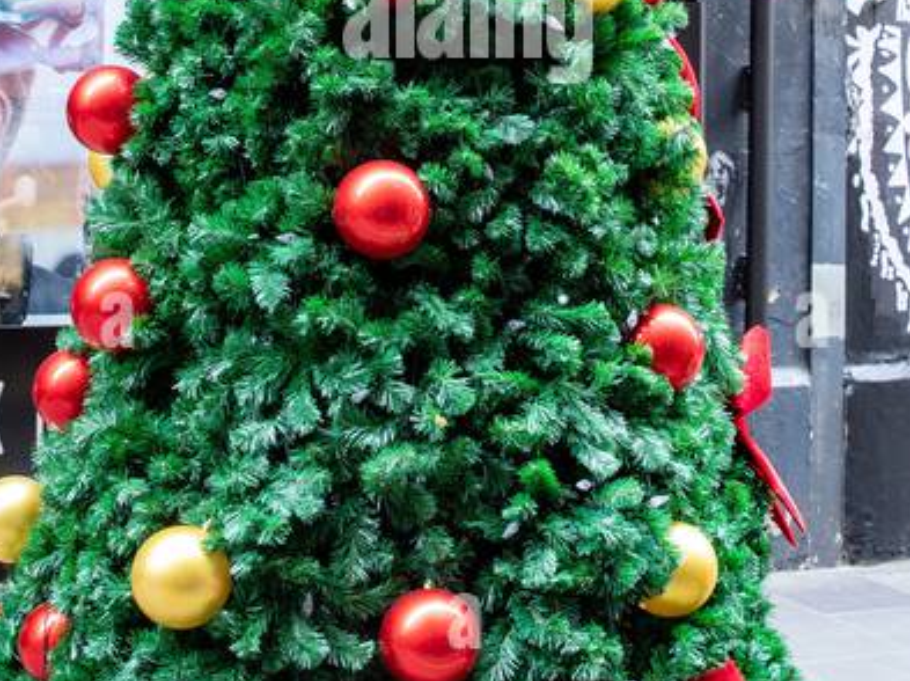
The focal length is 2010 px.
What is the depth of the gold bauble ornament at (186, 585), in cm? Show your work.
Endpoints: (180, 524), (180, 632)
Actual span ≈ 15.0 cm
Apparent span = 632 - 524 = 108 px
Depth = focal length * actual span / apparent span = 2010 * 15.0 / 108 = 279.2 cm
